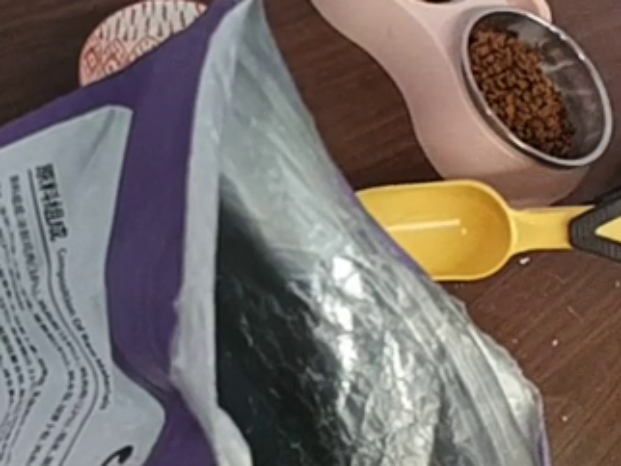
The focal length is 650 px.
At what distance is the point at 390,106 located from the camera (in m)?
0.479

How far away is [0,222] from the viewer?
0.459ft

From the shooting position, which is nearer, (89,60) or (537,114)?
(89,60)

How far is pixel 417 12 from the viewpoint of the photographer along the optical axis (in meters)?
0.456

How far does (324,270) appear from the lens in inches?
4.58

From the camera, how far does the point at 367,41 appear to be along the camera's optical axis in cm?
48.7

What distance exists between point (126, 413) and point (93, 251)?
0.113ft

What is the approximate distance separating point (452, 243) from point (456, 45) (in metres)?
0.156

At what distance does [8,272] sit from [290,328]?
2.82 inches

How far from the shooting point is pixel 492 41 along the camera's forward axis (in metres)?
0.463

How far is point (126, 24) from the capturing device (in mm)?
377

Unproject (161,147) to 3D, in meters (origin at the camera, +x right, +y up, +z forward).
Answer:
(-0.028, 0.016, 0.117)

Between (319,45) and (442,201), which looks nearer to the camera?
(442,201)

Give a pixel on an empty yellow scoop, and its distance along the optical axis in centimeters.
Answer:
(456, 226), 38.0 centimeters

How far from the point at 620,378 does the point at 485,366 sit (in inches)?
15.63

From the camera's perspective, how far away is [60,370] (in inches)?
5.05

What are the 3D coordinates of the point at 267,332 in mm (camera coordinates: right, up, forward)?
(-7, -17, 109)

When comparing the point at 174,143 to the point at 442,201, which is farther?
the point at 442,201
